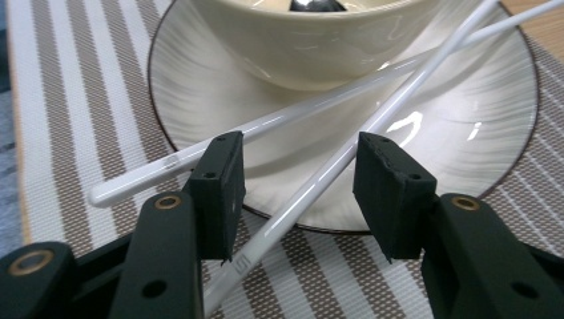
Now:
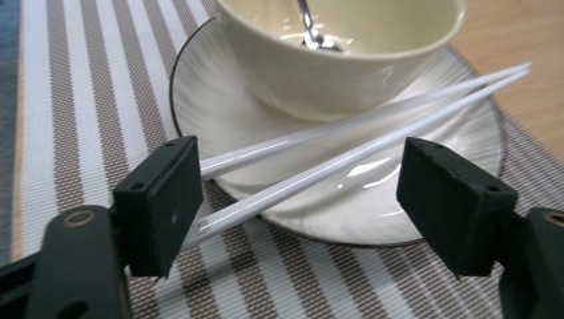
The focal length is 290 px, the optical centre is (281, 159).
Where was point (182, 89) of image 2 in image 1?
[163, 70]
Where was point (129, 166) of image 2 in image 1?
[124, 156]
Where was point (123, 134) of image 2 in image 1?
[114, 123]
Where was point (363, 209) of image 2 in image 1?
hidden
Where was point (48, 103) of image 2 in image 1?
[41, 96]
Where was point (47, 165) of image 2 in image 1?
[45, 162]
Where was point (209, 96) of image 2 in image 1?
[196, 73]
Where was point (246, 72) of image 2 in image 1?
[224, 44]
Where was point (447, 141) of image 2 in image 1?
[471, 98]
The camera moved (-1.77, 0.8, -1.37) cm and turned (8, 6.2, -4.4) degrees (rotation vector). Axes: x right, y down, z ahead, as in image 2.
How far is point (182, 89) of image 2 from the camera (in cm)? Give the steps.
In image 1: (163, 70)
Lens distortion: small
With the camera's turn undone = (163, 70) rotated by (-8, -6.2, 4.4) degrees = (135, 99)
Disparity in x = 135 - 182 = -47 px
Pixels from centre = 135 - 281 = -146 px
Depth = (focal length * move right - pixels from centre * move ahead) / disparity = (290 * (-1.77) - (-146) * (-1.37)) / (-47) = (-513.3 - 200.02) / (-47) = -713.32 / (-47) = 15.2 cm
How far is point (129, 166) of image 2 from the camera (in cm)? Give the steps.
In image 1: (124, 156)
Lens distortion: small
With the camera's turn undone = (124, 156) rotated by (-8, -6.2, 4.4) degrees = (79, 184)
Disparity in x = 79 - 129 = -50 px
Pixels from centre = 79 - 281 = -202 px
Depth = (focal length * move right - pixels from centre * move ahead) / disparity = (290 * (-1.77) - (-202) * (-1.37)) / (-50) = (-513.3 - 276.74) / (-50) = -790.04 / (-50) = 15.8 cm
